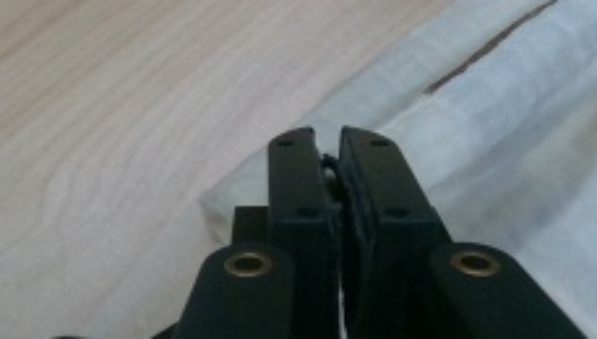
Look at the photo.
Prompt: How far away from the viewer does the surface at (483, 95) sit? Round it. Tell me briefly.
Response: I'd say 16 cm.

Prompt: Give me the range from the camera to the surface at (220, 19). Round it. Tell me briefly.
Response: Roughly 19 cm.

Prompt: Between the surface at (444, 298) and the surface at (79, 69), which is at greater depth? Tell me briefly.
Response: The surface at (79, 69), it's more distant.

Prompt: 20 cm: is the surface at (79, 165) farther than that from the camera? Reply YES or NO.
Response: NO

